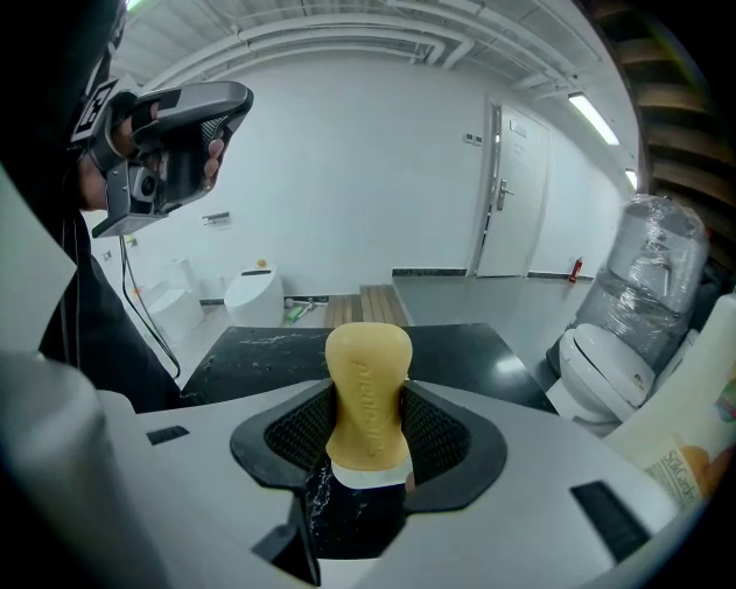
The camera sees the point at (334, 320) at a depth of 5 feet.
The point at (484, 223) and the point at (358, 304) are 5 feet apart.
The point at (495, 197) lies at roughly 5 feet from the camera.
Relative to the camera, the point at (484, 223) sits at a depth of 5 feet.
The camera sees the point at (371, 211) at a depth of 5 feet.
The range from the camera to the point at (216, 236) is 5 feet.
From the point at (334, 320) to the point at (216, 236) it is 5 feet.
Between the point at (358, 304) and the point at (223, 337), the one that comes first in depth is the point at (223, 337).
